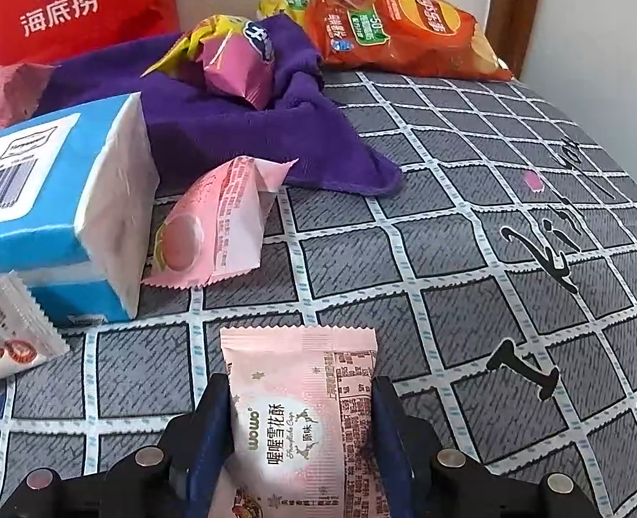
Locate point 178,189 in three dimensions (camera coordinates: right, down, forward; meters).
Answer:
(-0.073, -0.038, 0.187)

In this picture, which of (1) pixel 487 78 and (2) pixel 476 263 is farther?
(1) pixel 487 78

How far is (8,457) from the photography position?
3.51 inches

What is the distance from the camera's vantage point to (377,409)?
97mm

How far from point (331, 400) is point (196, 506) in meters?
0.049

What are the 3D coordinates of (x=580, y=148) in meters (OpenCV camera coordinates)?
(0.227, -0.100, 0.258)

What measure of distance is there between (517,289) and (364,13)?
0.276 metres

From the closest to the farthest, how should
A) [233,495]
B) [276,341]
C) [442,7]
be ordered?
[233,495] < [276,341] < [442,7]

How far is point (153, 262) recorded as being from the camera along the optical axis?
0.489 feet

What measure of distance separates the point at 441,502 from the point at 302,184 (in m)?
0.156

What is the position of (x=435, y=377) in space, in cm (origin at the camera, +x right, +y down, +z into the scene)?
(4.1, 4.1, 12.3)

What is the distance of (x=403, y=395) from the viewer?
119 mm

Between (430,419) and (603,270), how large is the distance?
0.134m

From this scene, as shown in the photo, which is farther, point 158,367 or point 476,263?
point 476,263

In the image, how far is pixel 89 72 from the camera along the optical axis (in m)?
0.285

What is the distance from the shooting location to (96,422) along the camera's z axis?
0.345ft

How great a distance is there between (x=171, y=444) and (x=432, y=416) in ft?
0.272

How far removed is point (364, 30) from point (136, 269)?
27.5cm

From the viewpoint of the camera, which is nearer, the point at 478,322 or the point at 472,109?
the point at 478,322

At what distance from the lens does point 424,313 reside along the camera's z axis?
5.52 inches

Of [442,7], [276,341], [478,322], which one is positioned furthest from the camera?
[442,7]

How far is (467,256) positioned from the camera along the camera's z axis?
0.159m

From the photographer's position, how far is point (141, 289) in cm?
14.2
